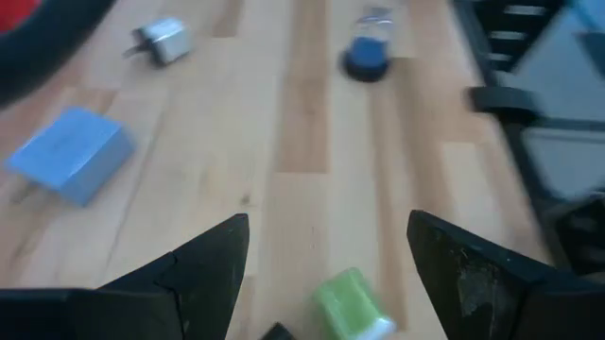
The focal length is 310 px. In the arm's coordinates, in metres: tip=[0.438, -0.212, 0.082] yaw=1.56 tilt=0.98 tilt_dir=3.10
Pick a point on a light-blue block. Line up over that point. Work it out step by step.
Light-blue block: at (74, 154)
Spot straight below the gripper: (315, 290)
Gap right in the picture ≈ -0.151 m
Gap up in the picture ≈ 0.070 m
Picture right, in the arm's axes = (cos(yaw), sin(yaw)) = (cos(1.56), sin(1.56)) = (0.011, 1.000)
Picture up, in the arm's axes = (-sin(yaw), cos(yaw)) = (-1.000, 0.011)
Move = gap right · picture right + gap up · picture up = -0.151 · (0.011, 1.000) + 0.070 · (-1.000, 0.011) = (-0.072, -0.150) m
Goal = tip + move = (0.438, -0.212) + (-0.072, -0.150) = (0.366, -0.362) m
Length of the move = √((-0.072)² + (-0.150)²) = 0.166 m
Lined up before moving (within 0.02 m)? 0.166 ≥ 0.02, so no
